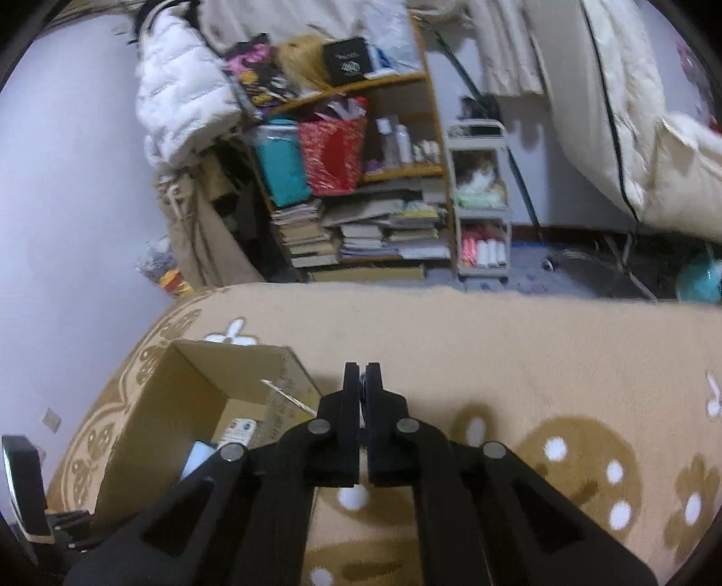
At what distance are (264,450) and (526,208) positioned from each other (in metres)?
1.27

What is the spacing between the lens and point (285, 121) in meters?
0.77

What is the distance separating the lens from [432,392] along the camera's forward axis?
0.25m

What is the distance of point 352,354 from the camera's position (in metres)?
0.31

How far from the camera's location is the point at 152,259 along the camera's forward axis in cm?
95.1

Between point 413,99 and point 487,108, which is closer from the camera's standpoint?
point 487,108

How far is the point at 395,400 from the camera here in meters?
0.09

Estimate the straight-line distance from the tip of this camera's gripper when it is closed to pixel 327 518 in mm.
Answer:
153

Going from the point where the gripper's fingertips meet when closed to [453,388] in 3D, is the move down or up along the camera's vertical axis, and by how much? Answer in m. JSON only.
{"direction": "down", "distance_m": 0.049}

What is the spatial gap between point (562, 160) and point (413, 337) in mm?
1080

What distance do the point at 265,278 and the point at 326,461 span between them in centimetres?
126.6

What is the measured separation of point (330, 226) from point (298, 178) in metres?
0.23

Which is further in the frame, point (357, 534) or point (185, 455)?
point (185, 455)

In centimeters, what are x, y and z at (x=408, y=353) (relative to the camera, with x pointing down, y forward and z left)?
(5.8, 29.3, -5.2)

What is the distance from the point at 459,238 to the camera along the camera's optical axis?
89.1 centimetres

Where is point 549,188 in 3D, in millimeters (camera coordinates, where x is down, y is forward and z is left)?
(-465, 896, -793)

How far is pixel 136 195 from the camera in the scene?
35.25 inches

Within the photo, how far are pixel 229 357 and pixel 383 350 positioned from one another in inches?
6.46

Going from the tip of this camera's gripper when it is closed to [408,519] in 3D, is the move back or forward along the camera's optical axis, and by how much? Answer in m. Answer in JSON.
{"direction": "forward", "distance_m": 0.035}

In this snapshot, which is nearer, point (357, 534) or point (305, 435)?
point (305, 435)

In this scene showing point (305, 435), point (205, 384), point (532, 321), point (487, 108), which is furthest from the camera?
point (487, 108)

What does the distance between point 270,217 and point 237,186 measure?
0.23m

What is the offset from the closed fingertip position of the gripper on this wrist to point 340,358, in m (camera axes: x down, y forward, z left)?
(0.029, 0.179, 0.022)

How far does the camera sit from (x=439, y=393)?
0.808ft

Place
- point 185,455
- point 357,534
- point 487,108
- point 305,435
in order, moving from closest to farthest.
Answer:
point 305,435
point 357,534
point 185,455
point 487,108

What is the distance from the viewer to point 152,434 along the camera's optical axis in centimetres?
17.6

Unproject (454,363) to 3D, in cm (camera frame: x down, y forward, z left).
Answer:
(6.5, 26.8, -9.7)
